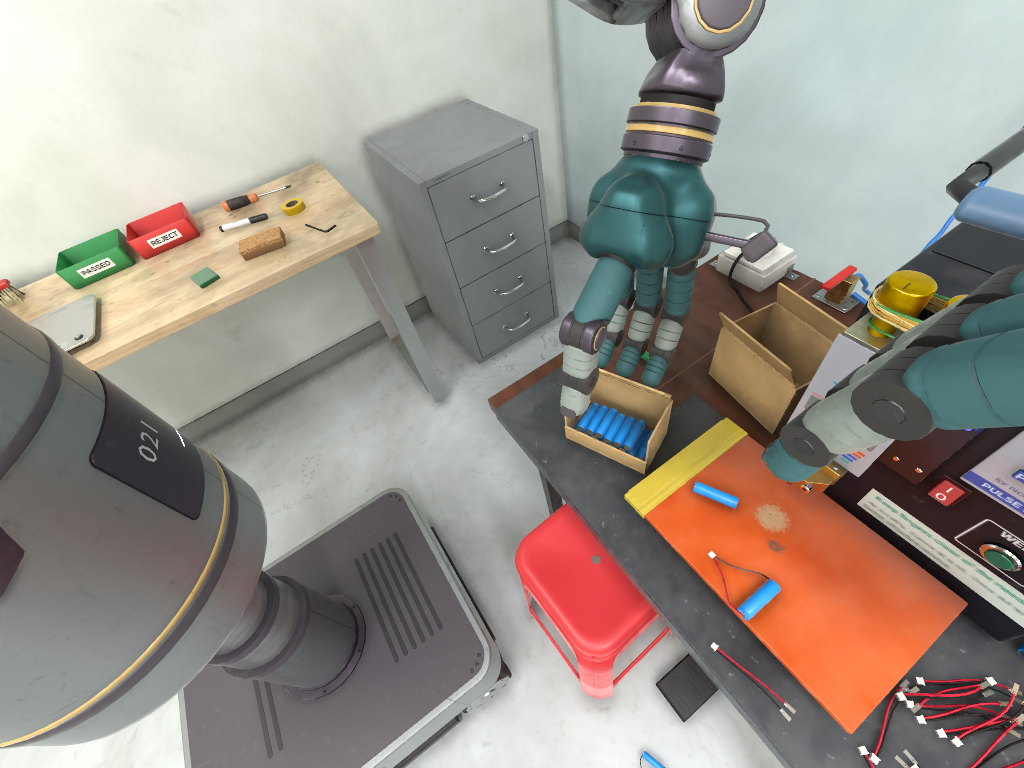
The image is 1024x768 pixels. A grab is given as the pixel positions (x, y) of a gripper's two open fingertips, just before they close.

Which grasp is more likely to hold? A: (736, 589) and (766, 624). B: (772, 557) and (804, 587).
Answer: A

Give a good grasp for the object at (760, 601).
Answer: [[742, 584], [774, 617]]

